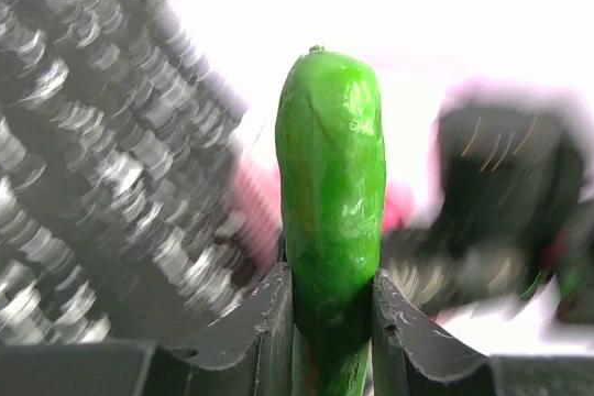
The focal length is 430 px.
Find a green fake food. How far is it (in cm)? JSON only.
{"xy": [330, 178], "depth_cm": 11.5}
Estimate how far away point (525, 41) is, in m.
0.536
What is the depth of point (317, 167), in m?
0.114
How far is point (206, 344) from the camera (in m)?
0.079
